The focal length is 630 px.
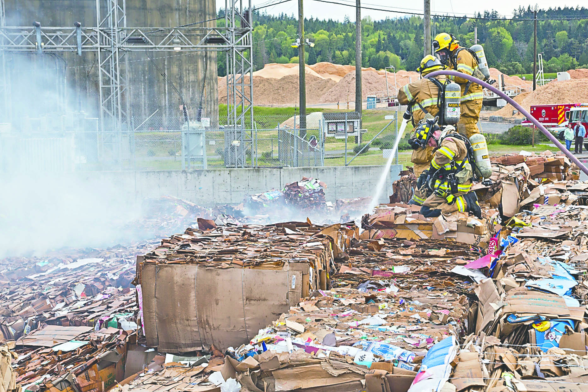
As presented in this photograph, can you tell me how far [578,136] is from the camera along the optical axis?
25.7m

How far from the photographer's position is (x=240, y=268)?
5170 mm

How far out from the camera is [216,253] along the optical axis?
18.3 feet

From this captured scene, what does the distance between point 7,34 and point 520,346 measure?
23.1 m

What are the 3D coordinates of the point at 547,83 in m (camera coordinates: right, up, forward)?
(22.86, 10.16, 56.24)

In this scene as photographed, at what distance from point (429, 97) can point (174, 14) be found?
24540 mm

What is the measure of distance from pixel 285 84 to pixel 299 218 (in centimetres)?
5739

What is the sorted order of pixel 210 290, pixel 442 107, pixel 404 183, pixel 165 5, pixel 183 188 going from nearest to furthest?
pixel 210 290 < pixel 442 107 < pixel 404 183 < pixel 183 188 < pixel 165 5

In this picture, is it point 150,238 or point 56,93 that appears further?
point 56,93

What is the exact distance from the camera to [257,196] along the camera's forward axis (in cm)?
1710

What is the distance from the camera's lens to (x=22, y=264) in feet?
36.5

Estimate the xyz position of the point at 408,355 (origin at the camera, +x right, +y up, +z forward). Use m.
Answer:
(0.66, -0.92, 3.63)

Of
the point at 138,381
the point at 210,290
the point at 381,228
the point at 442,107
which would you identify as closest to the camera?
the point at 138,381

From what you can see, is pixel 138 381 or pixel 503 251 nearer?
pixel 138 381

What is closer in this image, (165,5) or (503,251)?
(503,251)

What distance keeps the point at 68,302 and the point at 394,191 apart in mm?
7517

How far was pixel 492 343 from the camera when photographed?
134 inches

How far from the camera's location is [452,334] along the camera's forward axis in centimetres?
406

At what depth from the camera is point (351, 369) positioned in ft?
11.5

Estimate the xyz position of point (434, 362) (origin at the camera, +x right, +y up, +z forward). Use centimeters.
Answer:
(74, -87, 329)

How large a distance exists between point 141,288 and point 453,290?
105 inches

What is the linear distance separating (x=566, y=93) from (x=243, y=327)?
49.4 meters

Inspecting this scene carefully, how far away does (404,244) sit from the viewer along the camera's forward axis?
746 centimetres
